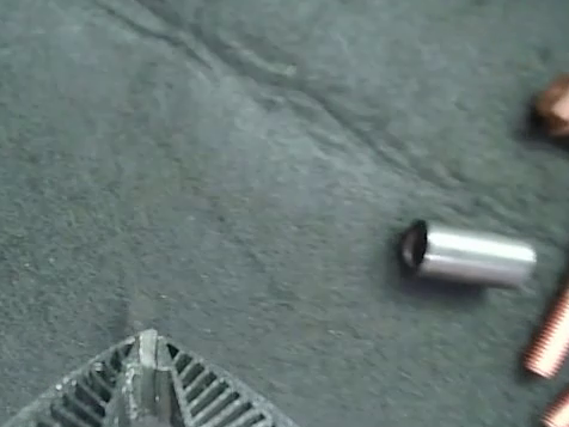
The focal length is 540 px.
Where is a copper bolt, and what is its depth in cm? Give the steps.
Location: (564, 103)
Endpoints: (564, 74), (564, 134)
Apparent span = 134 − 74 = 60 px
Physical span ≈ 1.8 cm
Depth = focal length × physical span ÷ apparent span = 540 × 1.8 ÷ 60 = 16.2 cm
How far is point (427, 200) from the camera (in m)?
0.172
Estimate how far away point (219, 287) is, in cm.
16.4
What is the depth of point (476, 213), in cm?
17.4
